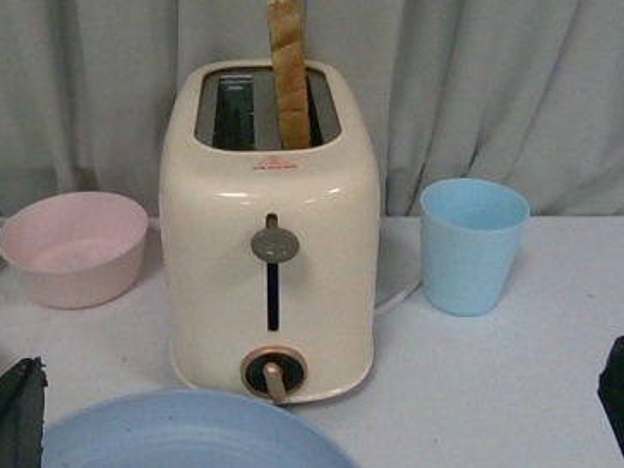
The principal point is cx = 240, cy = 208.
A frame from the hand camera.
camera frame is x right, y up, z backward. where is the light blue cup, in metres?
0.159, -0.024, -0.464
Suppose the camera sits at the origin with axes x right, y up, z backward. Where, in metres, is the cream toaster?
0.015, -0.023, -0.341
